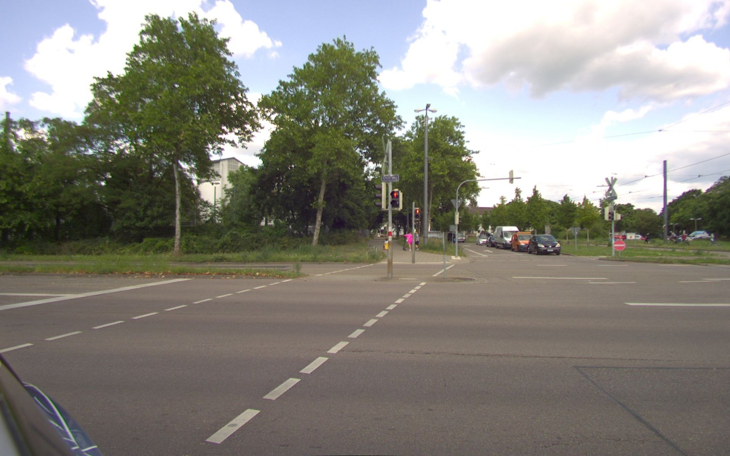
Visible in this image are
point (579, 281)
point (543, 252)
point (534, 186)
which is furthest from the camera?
point (534, 186)

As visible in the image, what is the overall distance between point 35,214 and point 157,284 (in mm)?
22561

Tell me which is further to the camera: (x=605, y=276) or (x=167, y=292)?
(x=605, y=276)

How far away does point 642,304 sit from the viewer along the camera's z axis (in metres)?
7.60

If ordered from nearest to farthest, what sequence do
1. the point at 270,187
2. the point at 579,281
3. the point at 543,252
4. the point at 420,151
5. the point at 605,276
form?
the point at 579,281
the point at 605,276
the point at 543,252
the point at 270,187
the point at 420,151

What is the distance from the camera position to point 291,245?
29548 mm

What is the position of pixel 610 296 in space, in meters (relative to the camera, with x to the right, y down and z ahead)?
(5.69, 1.53, 8.59)

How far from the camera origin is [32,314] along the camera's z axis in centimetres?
711

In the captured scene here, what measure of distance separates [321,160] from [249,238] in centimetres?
923

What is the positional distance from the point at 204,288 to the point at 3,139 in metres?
25.7

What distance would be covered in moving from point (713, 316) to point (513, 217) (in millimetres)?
45408

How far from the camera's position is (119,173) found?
87.9ft

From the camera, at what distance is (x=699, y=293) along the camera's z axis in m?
8.90

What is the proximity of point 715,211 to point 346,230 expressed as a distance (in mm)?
68206

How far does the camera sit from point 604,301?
26.2 ft

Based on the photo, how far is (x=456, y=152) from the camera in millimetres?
36421

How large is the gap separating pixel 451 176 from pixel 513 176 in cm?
1195

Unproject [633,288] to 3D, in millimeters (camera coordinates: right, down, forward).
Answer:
(7118, 1559, 9851)

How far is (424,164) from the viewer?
35452 millimetres

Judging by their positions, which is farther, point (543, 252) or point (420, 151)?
point (420, 151)

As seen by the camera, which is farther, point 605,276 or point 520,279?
point 605,276

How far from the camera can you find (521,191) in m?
49.8

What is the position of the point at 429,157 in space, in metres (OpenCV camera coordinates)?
(6.70, -6.42, 35.98)
